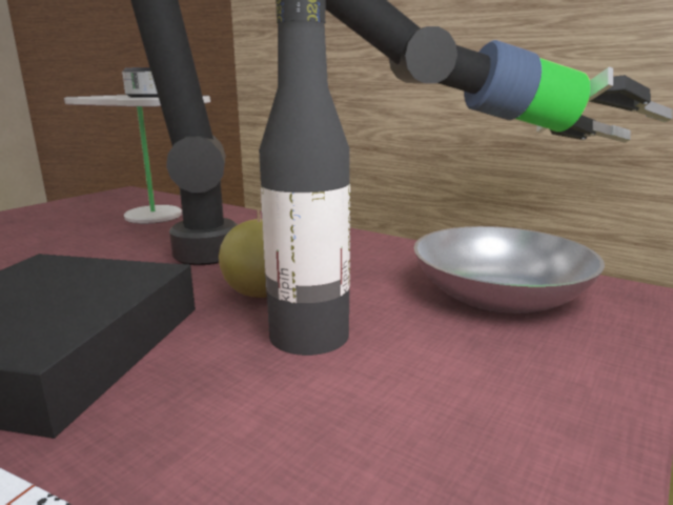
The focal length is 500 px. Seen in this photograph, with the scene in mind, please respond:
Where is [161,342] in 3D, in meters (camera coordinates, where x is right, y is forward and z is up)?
(-0.128, 0.367, -0.066)

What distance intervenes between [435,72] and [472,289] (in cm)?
24.9

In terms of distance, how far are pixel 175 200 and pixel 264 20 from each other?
43.9 centimetres

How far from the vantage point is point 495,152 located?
80.2 cm

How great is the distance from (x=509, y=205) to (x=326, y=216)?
1.879 feet

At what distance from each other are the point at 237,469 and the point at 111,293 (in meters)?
0.169

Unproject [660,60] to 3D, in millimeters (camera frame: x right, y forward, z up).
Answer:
(420, 648, 248)

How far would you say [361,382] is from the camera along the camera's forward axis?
318mm

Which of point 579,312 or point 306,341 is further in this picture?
point 579,312

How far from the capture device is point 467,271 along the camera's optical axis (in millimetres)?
479

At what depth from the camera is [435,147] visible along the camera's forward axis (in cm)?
85.8

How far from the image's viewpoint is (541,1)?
0.708 metres

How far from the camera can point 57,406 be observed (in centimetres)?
26.9

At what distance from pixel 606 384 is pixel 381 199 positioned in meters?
0.666

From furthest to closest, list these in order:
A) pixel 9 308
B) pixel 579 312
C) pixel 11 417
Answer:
pixel 579 312, pixel 9 308, pixel 11 417

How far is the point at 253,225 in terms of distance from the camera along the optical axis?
0.421 metres

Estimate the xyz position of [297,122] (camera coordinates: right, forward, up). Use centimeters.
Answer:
(-2.4, 30.4, 7.9)

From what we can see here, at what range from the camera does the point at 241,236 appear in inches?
16.23

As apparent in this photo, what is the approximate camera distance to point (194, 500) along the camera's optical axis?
23.0cm

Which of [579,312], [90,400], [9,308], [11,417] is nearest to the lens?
[11,417]

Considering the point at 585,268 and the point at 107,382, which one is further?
the point at 585,268

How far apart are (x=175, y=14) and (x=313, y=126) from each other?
0.806 ft
